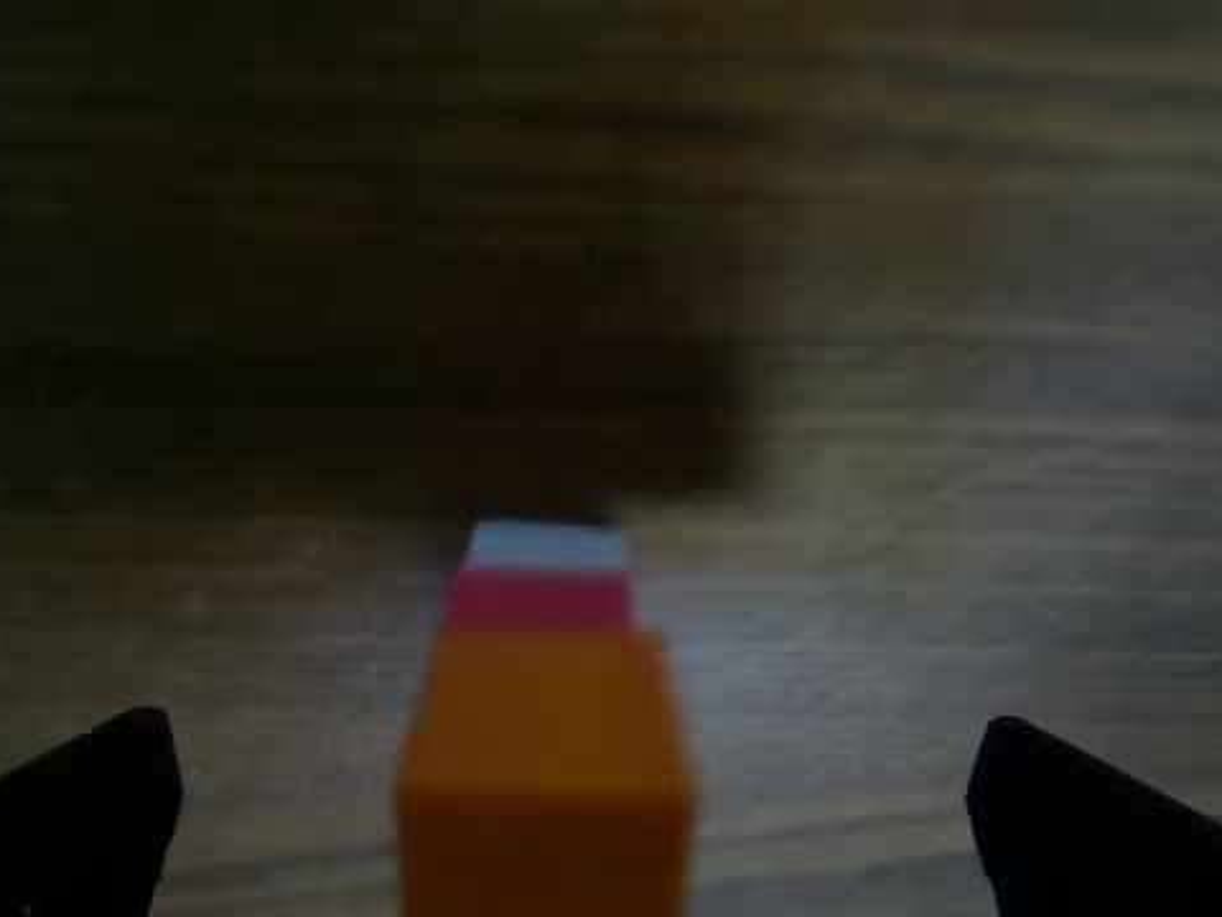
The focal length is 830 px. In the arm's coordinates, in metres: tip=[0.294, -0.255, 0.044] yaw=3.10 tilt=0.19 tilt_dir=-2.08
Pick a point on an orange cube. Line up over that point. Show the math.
Orange cube: at (548, 803)
Going straight down, the gripper lands at: (564, 765)
Offset right in the image ≈ -0.001 m
Offset up in the image ≈ 0.012 m (measured parallel to the ground, though from here the point appears below the landing spot)
Image right, in the arm's axes = (cos(yaw), sin(yaw)) = (cos(3.10), sin(3.10)) = (-0.999, 0.042)
Image up, in the arm's axes = (-sin(yaw), cos(yaw)) = (-0.042, -0.999)
Move = offset right × image right + offset up × image up = -0.001 × (-0.999, 0.042) + 0.012 × (-0.042, -0.999) = (0.000, -0.012) m
New position = tip + move = (0.294, -0.255) + (0.000, -0.012) = (0.294, -0.267) m
Distance to move = √(0.000² + (-0.012)²) = 0.012 m
Lined up before moving (within 0.02 m)? 0.012 < 0.02, so yes
